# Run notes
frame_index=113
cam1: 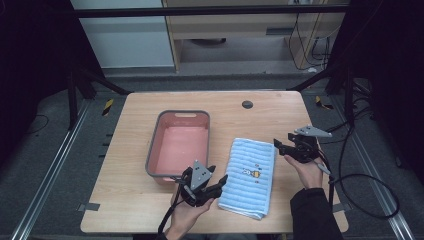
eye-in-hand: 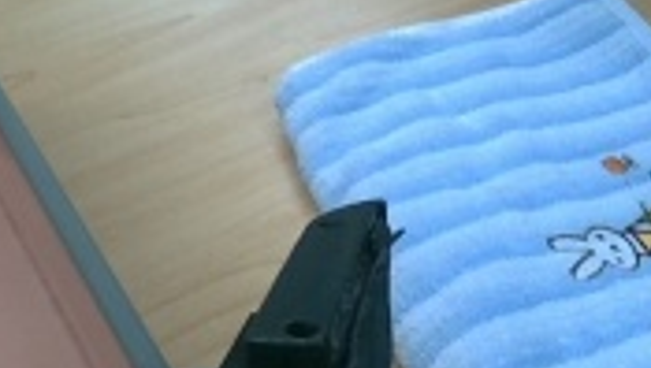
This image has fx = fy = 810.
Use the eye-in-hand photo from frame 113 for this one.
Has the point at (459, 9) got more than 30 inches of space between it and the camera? no
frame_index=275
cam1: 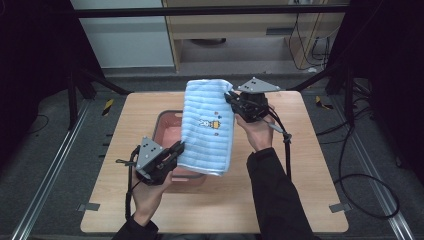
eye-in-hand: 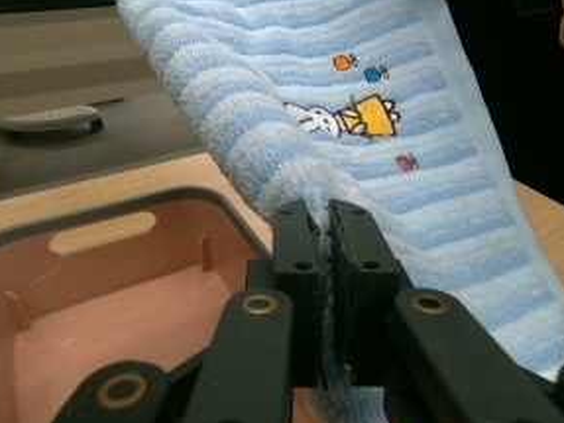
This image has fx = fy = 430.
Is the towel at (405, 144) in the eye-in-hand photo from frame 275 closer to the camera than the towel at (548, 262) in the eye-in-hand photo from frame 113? yes
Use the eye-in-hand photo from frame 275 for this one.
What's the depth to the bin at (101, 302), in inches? about 14.4 inches
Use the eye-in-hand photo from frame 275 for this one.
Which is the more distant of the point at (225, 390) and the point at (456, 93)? the point at (456, 93)
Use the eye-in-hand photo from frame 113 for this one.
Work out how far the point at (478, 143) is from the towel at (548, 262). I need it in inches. about 2.3 inches
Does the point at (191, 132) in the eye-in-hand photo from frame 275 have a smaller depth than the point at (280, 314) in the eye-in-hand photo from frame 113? no
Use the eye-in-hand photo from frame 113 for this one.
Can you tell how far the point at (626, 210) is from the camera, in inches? about 10.1 inches
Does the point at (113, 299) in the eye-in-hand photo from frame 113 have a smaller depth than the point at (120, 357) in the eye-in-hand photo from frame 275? yes
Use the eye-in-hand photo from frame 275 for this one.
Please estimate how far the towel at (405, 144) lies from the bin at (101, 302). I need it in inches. about 11.6 inches
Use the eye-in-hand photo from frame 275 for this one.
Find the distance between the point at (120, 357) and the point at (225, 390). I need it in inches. about 12.2 inches
